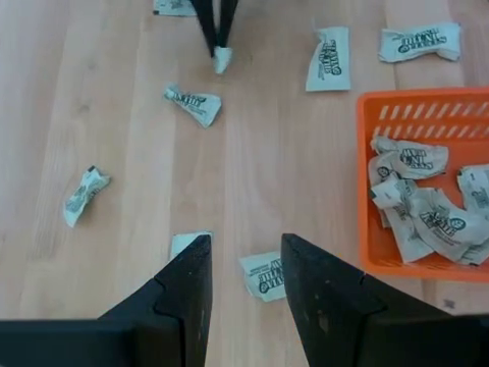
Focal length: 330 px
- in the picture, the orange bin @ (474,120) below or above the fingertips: above
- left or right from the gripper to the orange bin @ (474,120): right
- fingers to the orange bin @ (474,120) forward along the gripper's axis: 12.3cm
